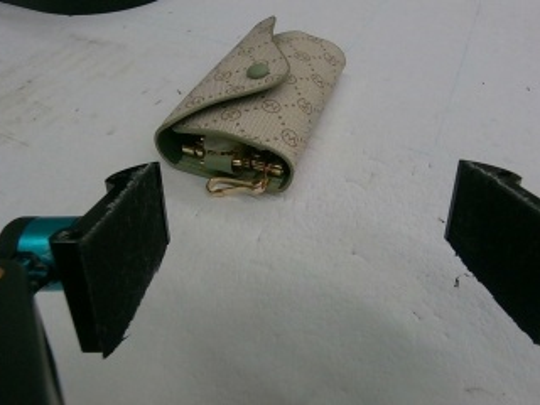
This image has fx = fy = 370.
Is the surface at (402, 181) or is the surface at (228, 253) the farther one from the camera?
In terms of distance to the camera, between the surface at (402, 181) and the surface at (228, 253) the larger belongs to the surface at (402, 181).
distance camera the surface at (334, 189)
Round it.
Measured from the camera, the surface at (334, 189) is 16 centimetres away.
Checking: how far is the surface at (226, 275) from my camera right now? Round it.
The surface at (226, 275) has a depth from the camera of 13 centimetres.
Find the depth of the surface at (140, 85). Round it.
The camera sees the surface at (140, 85) at a depth of 22 centimetres.
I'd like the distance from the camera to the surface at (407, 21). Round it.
The camera sees the surface at (407, 21) at a depth of 27 centimetres.
